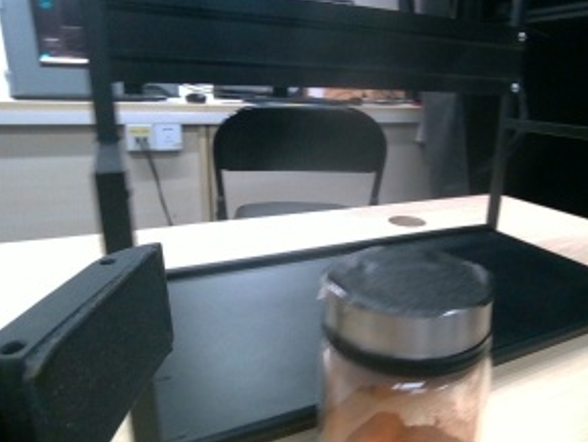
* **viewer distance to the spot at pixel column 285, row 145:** 1.16 meters
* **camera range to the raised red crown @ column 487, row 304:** no raised red crown in view
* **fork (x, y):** not visible
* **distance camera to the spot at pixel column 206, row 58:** 0.31 meters
